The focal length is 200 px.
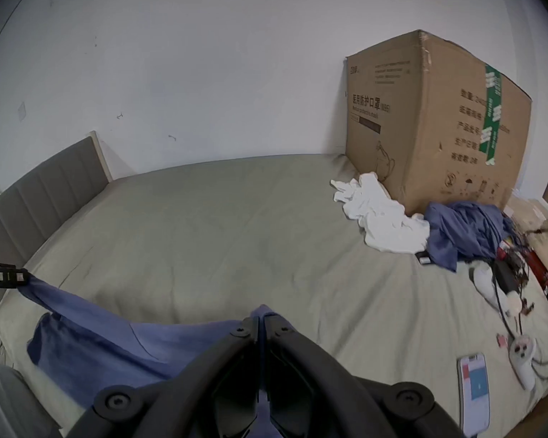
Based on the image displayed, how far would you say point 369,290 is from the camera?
1.092 ft

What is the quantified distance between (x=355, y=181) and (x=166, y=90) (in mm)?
1000

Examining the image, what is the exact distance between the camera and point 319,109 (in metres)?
0.883

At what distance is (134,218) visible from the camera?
0.611 m

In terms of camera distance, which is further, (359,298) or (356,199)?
(356,199)

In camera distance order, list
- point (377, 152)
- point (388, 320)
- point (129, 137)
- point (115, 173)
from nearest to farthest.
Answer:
point (388, 320) < point (377, 152) < point (129, 137) < point (115, 173)

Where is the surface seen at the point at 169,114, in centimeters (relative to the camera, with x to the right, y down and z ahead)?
(-54.5, -56.4, 90.3)

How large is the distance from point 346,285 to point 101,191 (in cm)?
144.3

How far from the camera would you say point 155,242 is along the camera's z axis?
493 millimetres

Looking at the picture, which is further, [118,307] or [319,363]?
[118,307]

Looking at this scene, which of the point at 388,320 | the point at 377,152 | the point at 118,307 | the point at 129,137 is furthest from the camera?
the point at 129,137

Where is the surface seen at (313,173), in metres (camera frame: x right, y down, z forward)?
(0.156, -0.179, 0.776)

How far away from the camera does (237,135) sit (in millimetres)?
974

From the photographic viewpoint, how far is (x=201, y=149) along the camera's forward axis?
1.016m

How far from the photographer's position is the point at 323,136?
3.150 feet

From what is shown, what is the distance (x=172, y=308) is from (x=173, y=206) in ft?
1.375

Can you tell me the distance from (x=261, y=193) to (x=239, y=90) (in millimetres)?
573

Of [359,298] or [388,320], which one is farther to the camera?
[359,298]

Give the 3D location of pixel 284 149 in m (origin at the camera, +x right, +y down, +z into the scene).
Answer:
(0.055, -0.357, 1.007)

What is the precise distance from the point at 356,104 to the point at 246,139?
55.7cm

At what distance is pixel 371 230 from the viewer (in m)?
0.432

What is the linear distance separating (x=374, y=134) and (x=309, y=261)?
0.492m

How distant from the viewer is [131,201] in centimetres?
73.4
